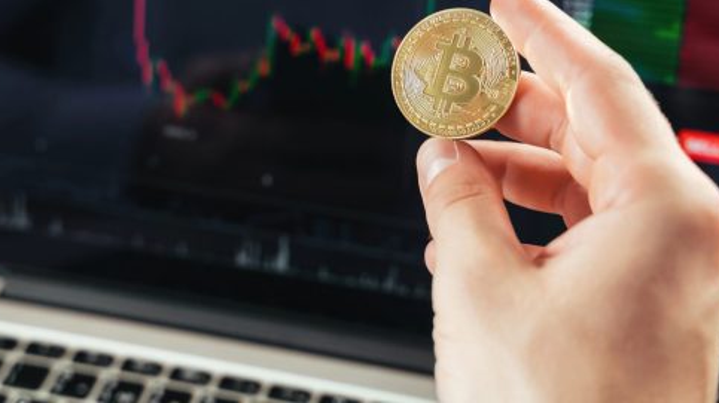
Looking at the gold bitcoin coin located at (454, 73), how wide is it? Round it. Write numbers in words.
Four centimetres
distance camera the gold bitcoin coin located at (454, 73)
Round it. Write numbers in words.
Fifty-four centimetres
